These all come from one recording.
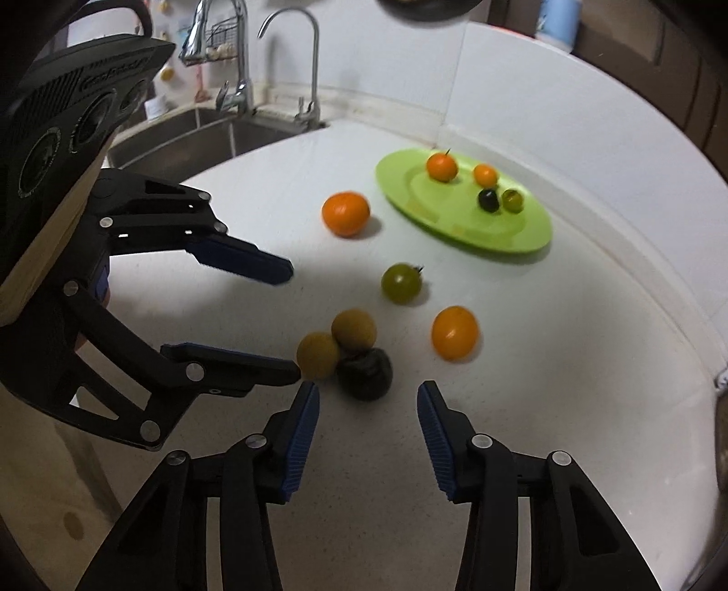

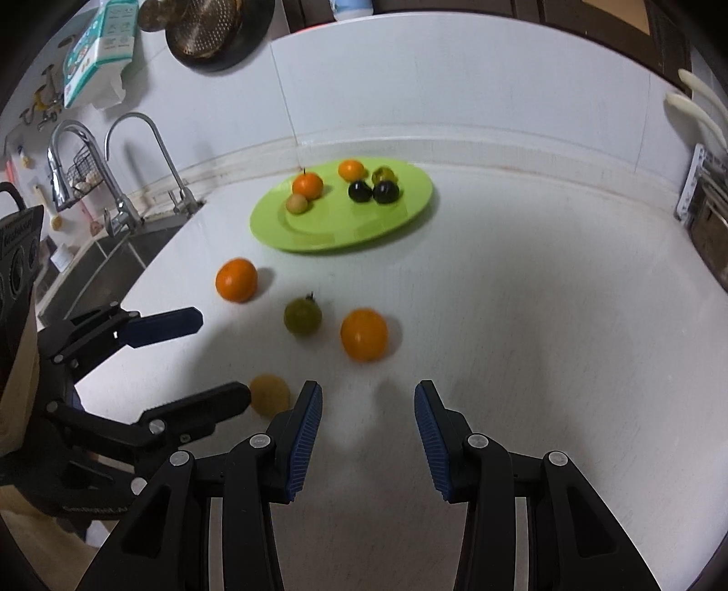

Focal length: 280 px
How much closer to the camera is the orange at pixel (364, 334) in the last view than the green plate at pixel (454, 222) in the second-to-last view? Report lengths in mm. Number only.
93
